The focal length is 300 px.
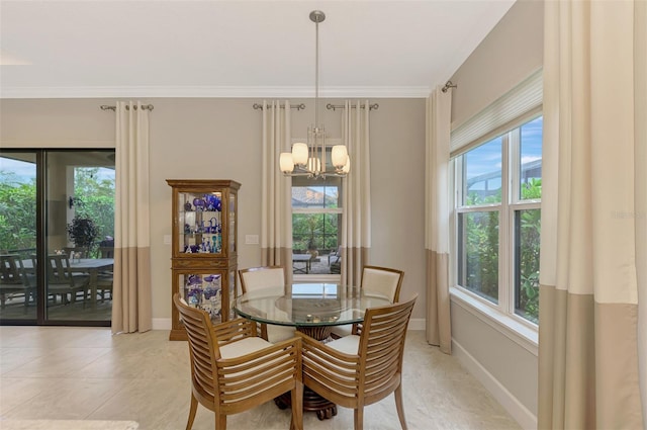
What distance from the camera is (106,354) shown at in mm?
2994

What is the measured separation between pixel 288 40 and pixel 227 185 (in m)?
1.58

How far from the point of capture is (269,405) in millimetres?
2172

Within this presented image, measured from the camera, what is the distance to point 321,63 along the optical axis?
2967mm

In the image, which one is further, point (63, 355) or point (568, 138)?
point (63, 355)

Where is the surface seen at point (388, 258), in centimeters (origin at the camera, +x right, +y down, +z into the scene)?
(80, 53, 363)

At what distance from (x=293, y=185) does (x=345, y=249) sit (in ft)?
3.34

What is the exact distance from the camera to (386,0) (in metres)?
2.11

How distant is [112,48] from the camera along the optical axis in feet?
8.98

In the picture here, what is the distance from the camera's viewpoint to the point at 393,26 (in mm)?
2391

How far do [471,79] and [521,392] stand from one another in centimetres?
245

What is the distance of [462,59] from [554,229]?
2.06 m

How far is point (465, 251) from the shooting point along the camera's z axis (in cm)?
310

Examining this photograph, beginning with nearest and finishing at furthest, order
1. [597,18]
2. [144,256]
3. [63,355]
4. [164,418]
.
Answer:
[597,18] → [164,418] → [63,355] → [144,256]

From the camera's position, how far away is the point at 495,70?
2.23 m

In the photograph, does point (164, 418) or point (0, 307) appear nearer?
point (164, 418)

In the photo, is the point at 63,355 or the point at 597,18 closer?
the point at 597,18

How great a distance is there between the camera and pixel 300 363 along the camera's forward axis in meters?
1.76

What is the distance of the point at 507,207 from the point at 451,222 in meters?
0.92

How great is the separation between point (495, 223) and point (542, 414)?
58.8 inches

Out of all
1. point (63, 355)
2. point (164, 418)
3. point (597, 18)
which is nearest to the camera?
point (597, 18)

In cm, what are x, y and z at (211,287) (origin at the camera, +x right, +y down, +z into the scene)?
(-127, 83, 339)

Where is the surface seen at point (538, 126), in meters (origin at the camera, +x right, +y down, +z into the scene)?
(1.45, -0.59, 2.00)
